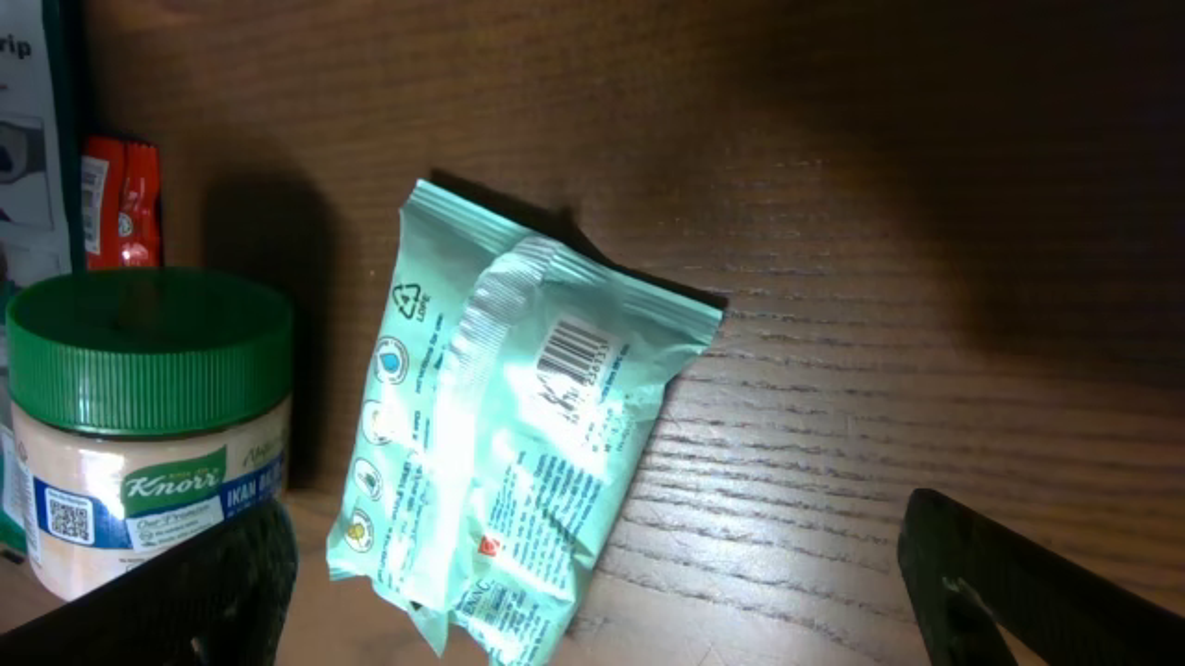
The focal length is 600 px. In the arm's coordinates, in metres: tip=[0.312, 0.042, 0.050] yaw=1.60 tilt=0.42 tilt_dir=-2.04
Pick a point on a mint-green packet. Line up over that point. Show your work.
Mint-green packet: pixel (545, 345)
Going straight down, the gripper lands at: (680, 414)
Error right in the image ≈ -0.029 m
Error up in the image ≈ 0.020 m
Image right, in the arm's axes = (cos(yaw), sin(yaw)) = (cos(1.60), sin(1.60)) = (-0.029, 1.000)
Image up, in the arm's axes = (-sin(yaw), cos(yaw)) = (-1.000, -0.029)
Move = error right × image right + error up × image up = -0.029 × (-0.029, 1.000) + 0.020 × (-1.000, -0.029) = (-0.019, -0.030) m
New position = tip + move = (0.312, 0.042) + (-0.019, -0.030) = (0.293, 0.012) m
Length of the move = √((-0.019)² + (-0.030)²) = 0.036 m
Already lined up (within 0.02 m)? 0.036 ≥ 0.02, so no
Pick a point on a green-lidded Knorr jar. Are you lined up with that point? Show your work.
Green-lidded Knorr jar: pixel (150, 348)
Going straight down, the gripper lands at: (680, 414)
Error right in the image ≈ -0.121 m
Error up in the image ≈ 0.018 m
Image right, in the arm's axes = (cos(yaw), sin(yaw)) = (cos(1.60), sin(1.60)) = (-0.029, 1.000)
Image up, in the arm's axes = (-sin(yaw), cos(yaw)) = (-1.000, -0.029)
Move = error right × image right + error up × image up = -0.121 × (-0.029, 1.000) + 0.018 × (-1.000, -0.029) = (-0.014, -0.122) m
New position = tip + move = (0.312, 0.042) + (-0.014, -0.122) = (0.298, -0.080) m
Length of the move = √((-0.014)² + (-0.122)²) = 0.123 m
Lined up (within 0.02 m)? 0.123 ≥ 0.02, so no
